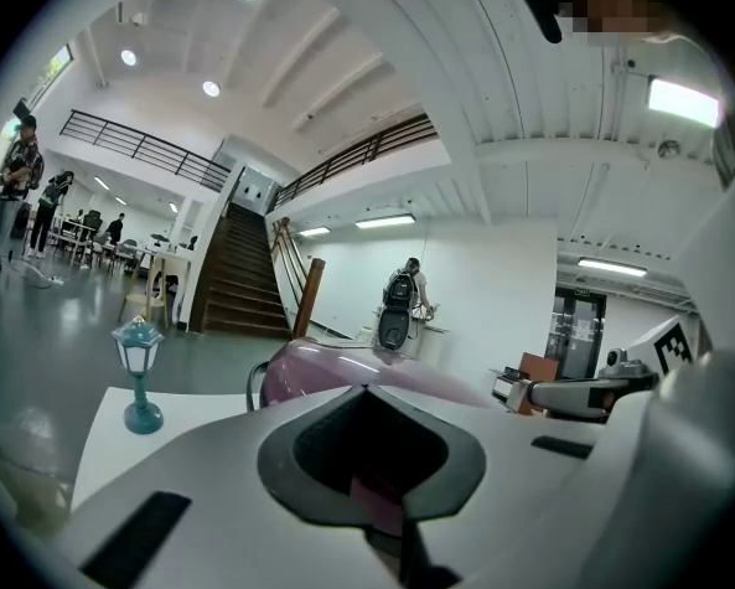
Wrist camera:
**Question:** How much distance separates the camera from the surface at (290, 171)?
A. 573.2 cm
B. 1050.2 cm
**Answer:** A

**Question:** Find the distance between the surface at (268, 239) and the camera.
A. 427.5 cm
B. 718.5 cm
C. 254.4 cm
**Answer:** A

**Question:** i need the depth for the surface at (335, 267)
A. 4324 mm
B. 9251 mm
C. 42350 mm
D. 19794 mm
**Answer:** A

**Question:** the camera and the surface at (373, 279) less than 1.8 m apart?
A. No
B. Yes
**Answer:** A

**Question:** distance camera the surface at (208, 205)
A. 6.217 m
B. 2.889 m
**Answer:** B

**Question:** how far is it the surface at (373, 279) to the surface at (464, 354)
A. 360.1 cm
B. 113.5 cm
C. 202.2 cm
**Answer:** C

